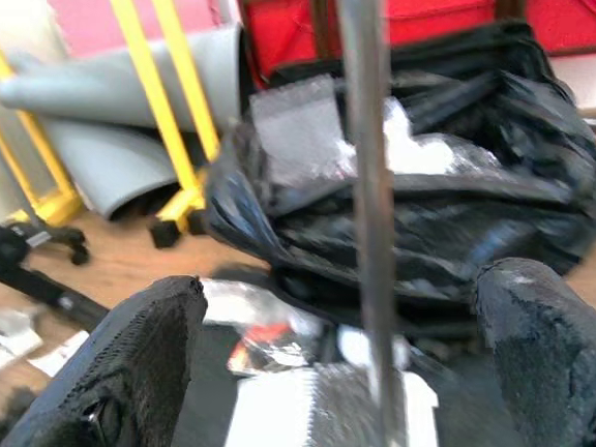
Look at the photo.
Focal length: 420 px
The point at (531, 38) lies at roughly 642 millimeters from the camera.
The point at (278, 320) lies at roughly 631 millimeters from the camera.
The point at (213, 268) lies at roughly 854 millimeters from the camera.
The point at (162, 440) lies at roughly 78 millimeters from the camera.
